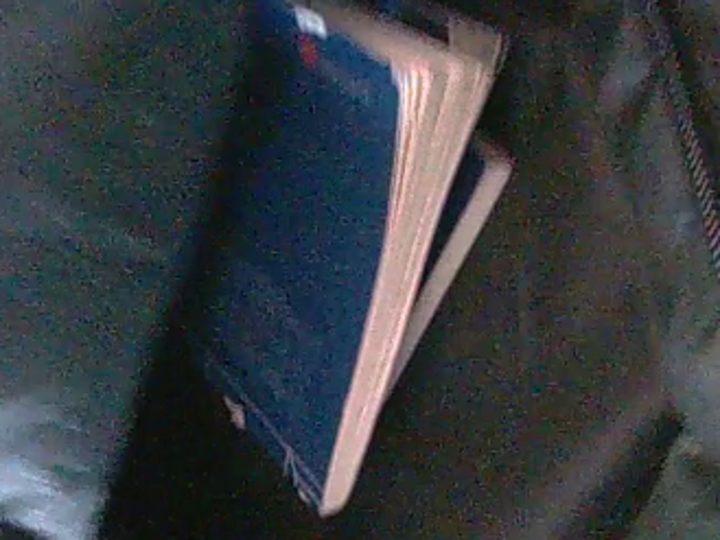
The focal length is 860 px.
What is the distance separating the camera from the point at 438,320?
0.764ft

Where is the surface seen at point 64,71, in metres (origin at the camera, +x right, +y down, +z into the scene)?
(-0.044, -0.029, 0.133)

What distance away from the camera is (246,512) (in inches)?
10.58

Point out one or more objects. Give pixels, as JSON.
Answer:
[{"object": "dark blue book", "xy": [329, 300]}]

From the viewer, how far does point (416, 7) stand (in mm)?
216

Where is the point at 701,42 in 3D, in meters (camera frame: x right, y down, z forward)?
(0.057, -0.038, 0.144)

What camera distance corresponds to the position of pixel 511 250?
0.719ft

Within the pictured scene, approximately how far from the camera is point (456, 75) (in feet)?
0.622

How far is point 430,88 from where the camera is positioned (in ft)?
0.611

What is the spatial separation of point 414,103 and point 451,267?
0.181 ft

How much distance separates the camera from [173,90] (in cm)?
14.4

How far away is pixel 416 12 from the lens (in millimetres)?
215
